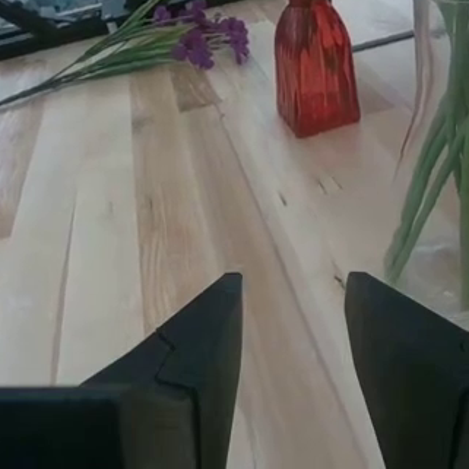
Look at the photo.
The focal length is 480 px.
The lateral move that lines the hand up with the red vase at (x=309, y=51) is 3 centimeters to the right.
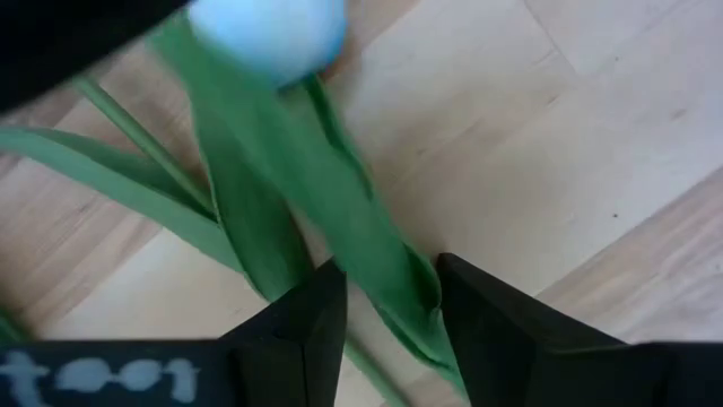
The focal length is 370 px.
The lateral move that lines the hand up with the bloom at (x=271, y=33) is 3 centimeters to the left.
